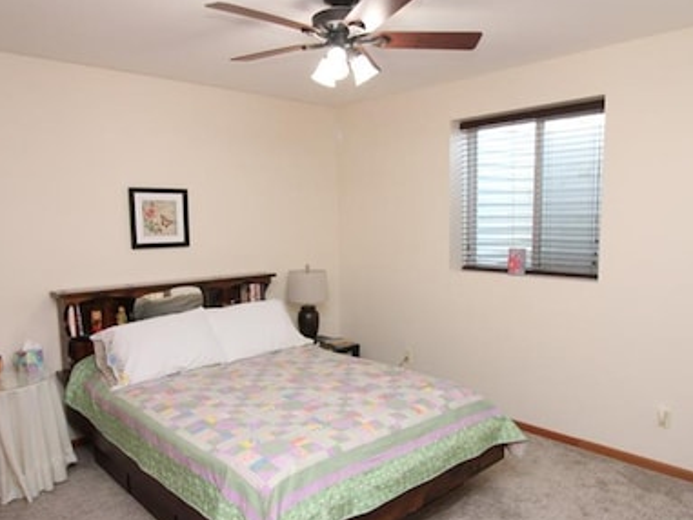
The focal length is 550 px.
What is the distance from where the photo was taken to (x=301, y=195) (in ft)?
15.6

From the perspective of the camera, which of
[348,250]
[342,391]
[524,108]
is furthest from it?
[348,250]

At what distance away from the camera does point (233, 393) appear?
2.85 m

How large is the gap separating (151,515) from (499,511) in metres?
1.76

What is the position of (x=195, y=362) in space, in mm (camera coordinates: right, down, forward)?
(-927, 635, 3296)

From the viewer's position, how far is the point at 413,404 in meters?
2.69

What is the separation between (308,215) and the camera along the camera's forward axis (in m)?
4.80

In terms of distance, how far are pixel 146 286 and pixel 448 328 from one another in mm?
2249

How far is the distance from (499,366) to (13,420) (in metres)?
3.11

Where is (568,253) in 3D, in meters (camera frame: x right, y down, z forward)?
(1.50, -0.03, 3.75)

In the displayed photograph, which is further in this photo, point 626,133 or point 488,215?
point 488,215

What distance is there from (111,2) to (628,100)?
278cm

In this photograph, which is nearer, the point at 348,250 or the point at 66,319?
the point at 66,319

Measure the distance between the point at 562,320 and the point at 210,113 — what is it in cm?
290

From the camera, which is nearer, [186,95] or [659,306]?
[659,306]

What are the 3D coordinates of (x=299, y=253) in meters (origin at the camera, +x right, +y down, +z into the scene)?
(-0.41, -0.05, 4.75)

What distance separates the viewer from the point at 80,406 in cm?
316

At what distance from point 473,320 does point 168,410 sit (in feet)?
7.72

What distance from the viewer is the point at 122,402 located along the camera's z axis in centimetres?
279

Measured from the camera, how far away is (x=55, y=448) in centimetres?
300

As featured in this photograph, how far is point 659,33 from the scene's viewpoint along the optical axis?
10.2 feet

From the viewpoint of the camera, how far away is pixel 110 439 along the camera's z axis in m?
2.84

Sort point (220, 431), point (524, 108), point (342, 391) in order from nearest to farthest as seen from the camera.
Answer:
point (220, 431)
point (342, 391)
point (524, 108)
